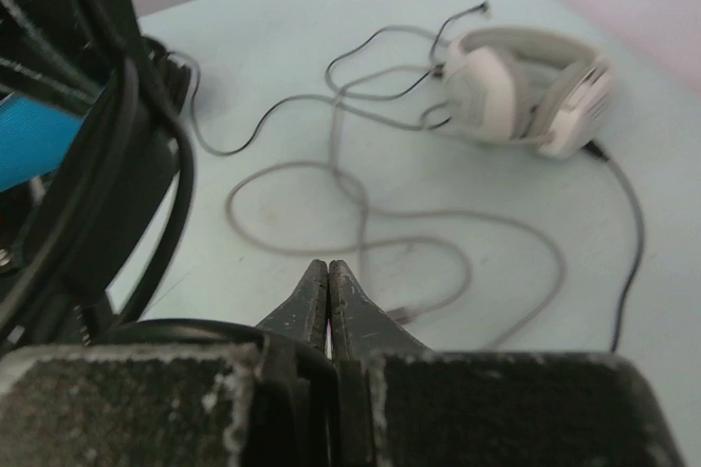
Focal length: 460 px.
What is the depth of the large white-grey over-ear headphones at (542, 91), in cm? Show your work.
Physical size ≈ 16.2 cm
Opposite edges: (443, 71), (606, 105)
Apparent size = √((606 − 443)² + (105 − 71)²) = 167 px
Distance from the camera = focal length × physical size ÷ apparent size = 460 × 16.2 ÷ 167 = 44.6 cm
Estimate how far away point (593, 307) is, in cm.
41.0
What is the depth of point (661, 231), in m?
0.45
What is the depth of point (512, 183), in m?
0.48
